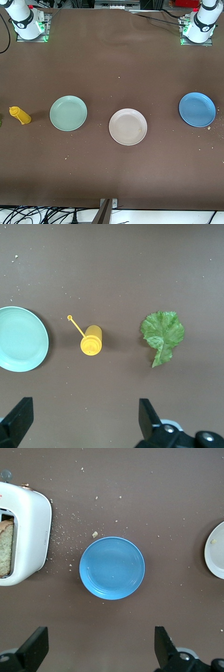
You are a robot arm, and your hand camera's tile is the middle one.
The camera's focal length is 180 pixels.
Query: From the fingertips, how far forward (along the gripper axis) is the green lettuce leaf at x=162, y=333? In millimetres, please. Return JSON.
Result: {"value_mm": 363}
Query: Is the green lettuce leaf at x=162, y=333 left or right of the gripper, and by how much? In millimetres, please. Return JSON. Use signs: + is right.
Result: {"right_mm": 197}
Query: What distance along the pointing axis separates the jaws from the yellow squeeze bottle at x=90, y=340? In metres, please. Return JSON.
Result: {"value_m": 0.233}
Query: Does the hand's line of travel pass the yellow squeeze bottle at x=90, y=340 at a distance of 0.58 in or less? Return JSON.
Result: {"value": false}
